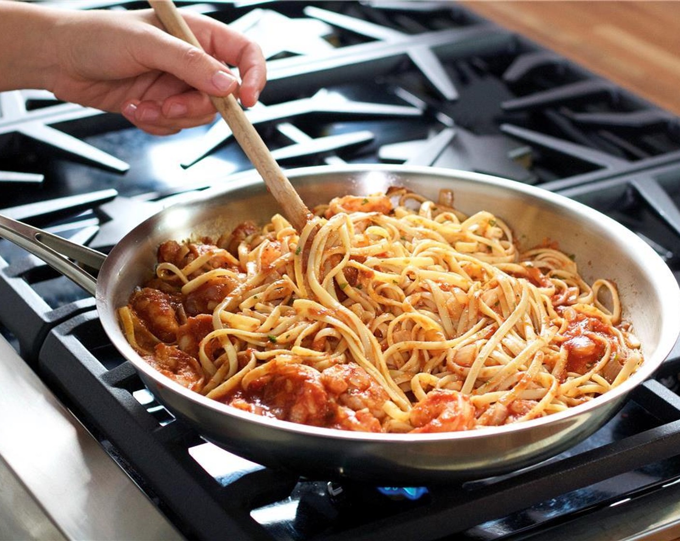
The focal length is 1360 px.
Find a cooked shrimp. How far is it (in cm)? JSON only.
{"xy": [286, 393], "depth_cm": 62.5}
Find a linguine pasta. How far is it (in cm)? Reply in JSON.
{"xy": [380, 319], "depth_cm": 67.5}
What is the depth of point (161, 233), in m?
0.717
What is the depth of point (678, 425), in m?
0.640
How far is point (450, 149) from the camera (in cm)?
90.1
